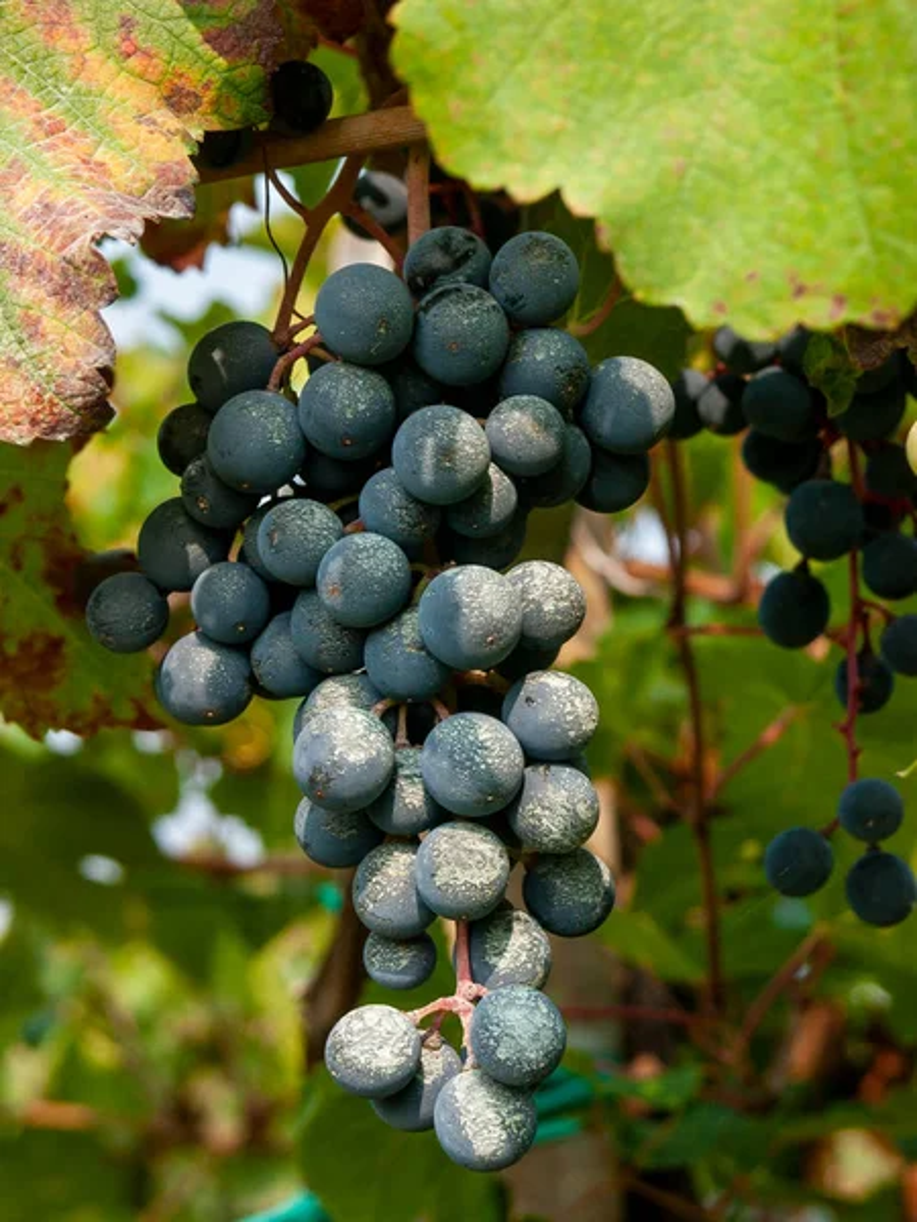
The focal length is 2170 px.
Q1. Can you estimate how wide the ripe black grape @ 518,1035 actually is? Tell me briefly.
A1. The estimated width of the ripe black grape @ 518,1035 is 1.4 centimeters.

Q2. Taking depth into account, what's the distance between the grape cluster @ 414,634 and the ripe black grape @ 518,1035? Tell me briefly.
A2. The distance from the grape cluster @ 414,634 to the ripe black grape @ 518,1035 is 6.1 centimeters.

Q3. how long the grape cluster @ 414,634 in real life
Tell me briefly.
A3. The actual length of the grape cluster @ 414,634 is close to 13.6 centimeters.

Q4. Please tell me the depth of the ripe black grape @ 518,1035 as seen from the camera. Tell me briefly.
A4. In camera coordinates, the ripe black grape @ 518,1035 has a depth of 29.9 centimeters.

